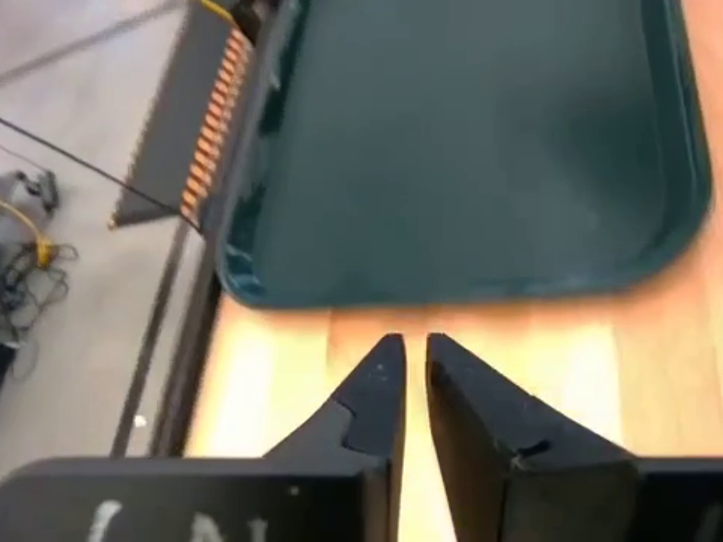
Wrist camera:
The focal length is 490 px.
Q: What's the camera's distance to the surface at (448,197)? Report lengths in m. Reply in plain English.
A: The depth of the surface at (448,197) is 0.36 m.
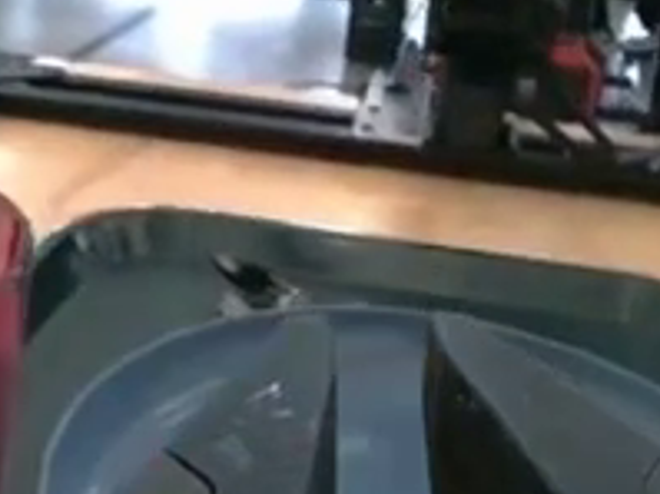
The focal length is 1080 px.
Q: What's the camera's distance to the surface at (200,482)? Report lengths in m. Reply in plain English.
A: The depth of the surface at (200,482) is 0.07 m.
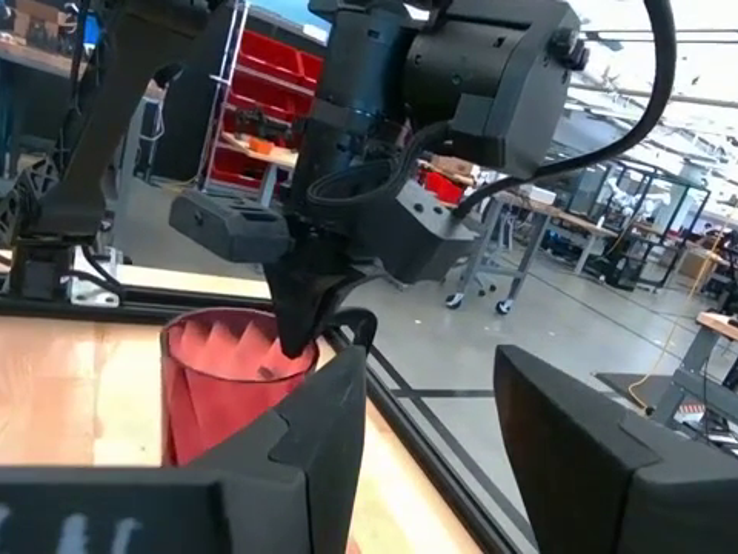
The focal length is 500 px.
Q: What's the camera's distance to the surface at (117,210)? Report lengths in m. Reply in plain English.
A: The depth of the surface at (117,210) is 3.09 m.
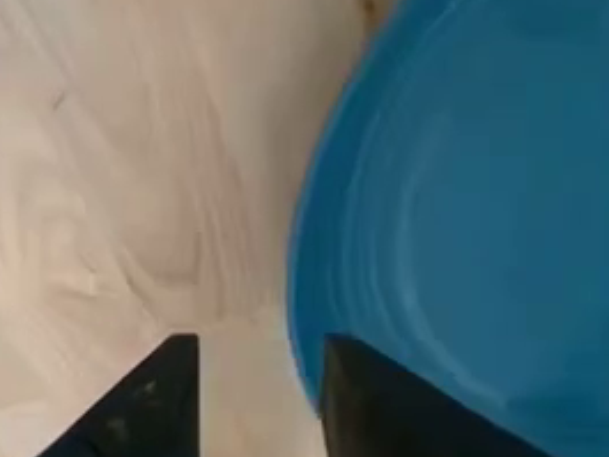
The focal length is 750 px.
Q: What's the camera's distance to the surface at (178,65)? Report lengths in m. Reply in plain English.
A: The depth of the surface at (178,65) is 0.21 m.
